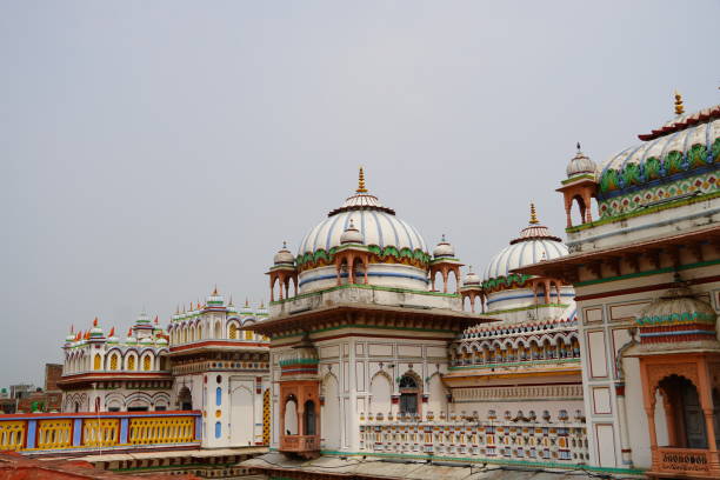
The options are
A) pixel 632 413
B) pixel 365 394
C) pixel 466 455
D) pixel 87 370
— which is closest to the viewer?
pixel 632 413

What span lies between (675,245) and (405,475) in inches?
269

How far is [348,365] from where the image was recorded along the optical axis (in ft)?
51.4

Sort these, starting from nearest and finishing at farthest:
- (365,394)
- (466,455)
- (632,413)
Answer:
(632,413) < (466,455) < (365,394)

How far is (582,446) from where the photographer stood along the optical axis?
36.1 ft

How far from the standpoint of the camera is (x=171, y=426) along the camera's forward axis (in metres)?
21.3

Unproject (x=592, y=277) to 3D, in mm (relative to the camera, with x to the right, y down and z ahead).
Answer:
(3826, 610, 11297)

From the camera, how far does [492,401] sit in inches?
639

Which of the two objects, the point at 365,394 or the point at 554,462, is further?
the point at 365,394

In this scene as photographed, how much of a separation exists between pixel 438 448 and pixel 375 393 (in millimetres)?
2698

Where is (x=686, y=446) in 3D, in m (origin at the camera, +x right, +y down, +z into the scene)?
(4.69, 2.97, 9.85)

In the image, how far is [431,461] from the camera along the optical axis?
13625 millimetres

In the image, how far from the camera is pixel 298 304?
17.8 m

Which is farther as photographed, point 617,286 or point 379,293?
point 379,293

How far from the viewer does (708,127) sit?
1077cm

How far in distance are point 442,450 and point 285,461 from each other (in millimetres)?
4979

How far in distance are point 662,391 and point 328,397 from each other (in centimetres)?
830

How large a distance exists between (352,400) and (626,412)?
258 inches

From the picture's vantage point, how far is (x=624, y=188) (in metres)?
11.4

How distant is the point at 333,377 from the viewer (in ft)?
53.2

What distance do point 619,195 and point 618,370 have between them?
288 cm

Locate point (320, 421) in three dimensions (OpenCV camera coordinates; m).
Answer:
(-0.94, 4.36, 16.44)
